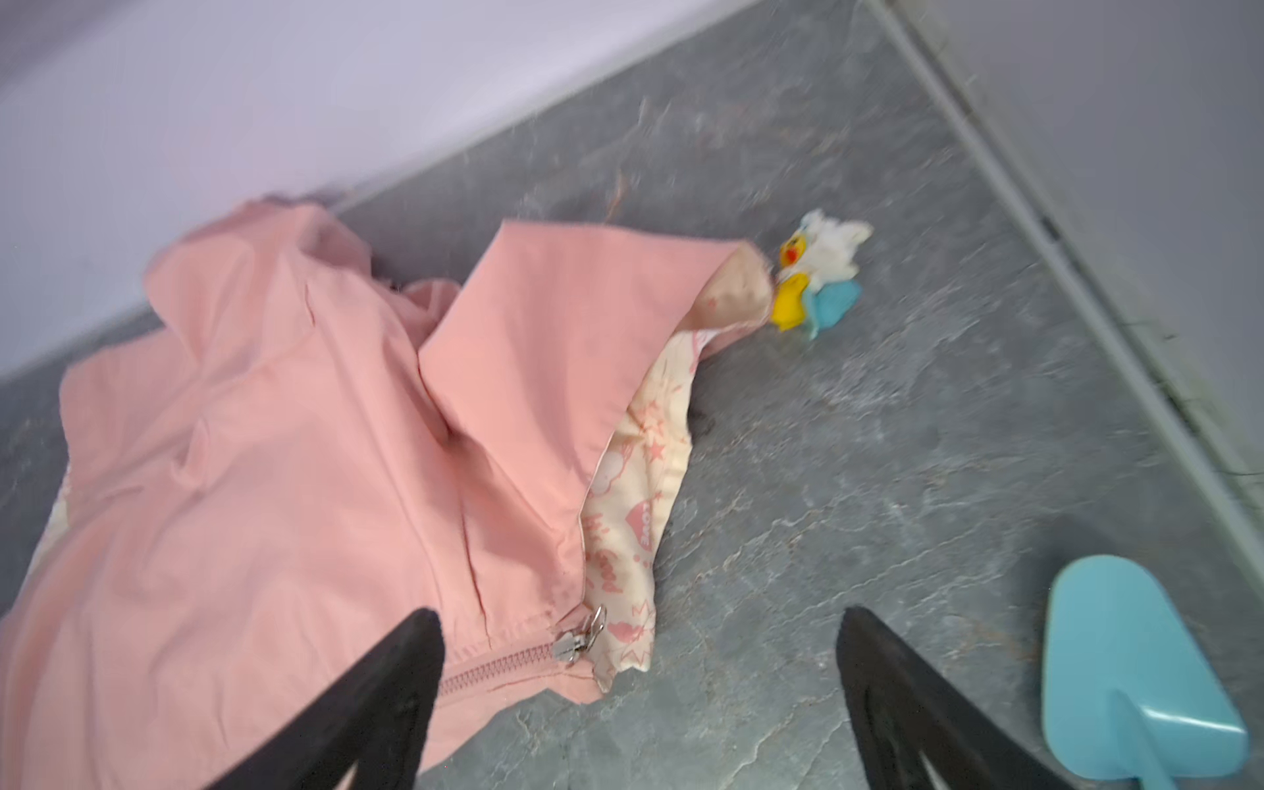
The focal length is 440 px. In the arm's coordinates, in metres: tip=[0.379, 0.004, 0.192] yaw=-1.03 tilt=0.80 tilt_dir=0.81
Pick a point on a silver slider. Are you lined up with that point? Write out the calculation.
Silver slider: at (577, 636)
Where the gripper would land, going straight down: (715, 565)
Gap right in the image ≈ -0.061 m
Gap up in the image ≈ -0.025 m
Image right, in the arm's axes = (cos(yaw), sin(yaw)) = (cos(-1.03), sin(-1.03)) = (0.515, -0.857)
Image up, in the arm's axes = (-sin(yaw), cos(yaw)) = (0.857, 0.515)
Move = gap right × image right + gap up × image up = -0.061 × (0.515, -0.857) + (-0.025) × (0.857, 0.515) = (-0.053, 0.039) m
Target = tip + move = (0.379, 0.004) + (-0.053, 0.039) = (0.326, 0.043) m
Distance to move = √((-0.053)² + 0.039²) = 0.066 m
Lined up (within 0.02 m)? 0.066 ≥ 0.02, so no
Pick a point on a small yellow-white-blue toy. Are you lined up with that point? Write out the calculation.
Small yellow-white-blue toy: at (814, 274)
Where the gripper would land, going straight down: (715, 565)
Gap right in the image ≈ 0.067 m
Gap up in the image ≈ 0.149 m
Image right, in the arm's axes = (cos(yaw), sin(yaw)) = (cos(-1.03), sin(-1.03)) = (0.515, -0.857)
Image up, in the arm's axes = (-sin(yaw), cos(yaw)) = (0.857, 0.515)
Move = gap right × image right + gap up × image up = 0.067 × (0.515, -0.857) + 0.149 × (0.857, 0.515) = (0.162, 0.019) m
Target = tip + move = (0.379, 0.004) + (0.162, 0.019) = (0.541, 0.023) m
Distance to move = √(0.162² + 0.019²) = 0.163 m
Lined up (within 0.02 m)? 0.163 ≥ 0.02, so no
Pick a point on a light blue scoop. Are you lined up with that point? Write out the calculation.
Light blue scoop: at (1121, 670)
Where the gripper would land, going straight down: (715, 565)
Gap right in the image ≈ 0.177 m
Gap up in the image ≈ -0.037 m
Image right, in the arm's axes = (cos(yaw), sin(yaw)) = (cos(-1.03), sin(-1.03)) = (0.515, -0.857)
Image up, in the arm's axes = (-sin(yaw), cos(yaw)) = (0.857, 0.515)
Move = gap right × image right + gap up × image up = 0.177 × (0.515, -0.857) + (-0.037) × (0.857, 0.515) = (0.059, -0.171) m
Target = tip + move = (0.379, 0.004) + (0.059, -0.171) = (0.438, -0.167) m
Distance to move = √(0.059² + (-0.171)²) = 0.181 m
Lined up (within 0.02 m)? 0.181 ≥ 0.02, so no
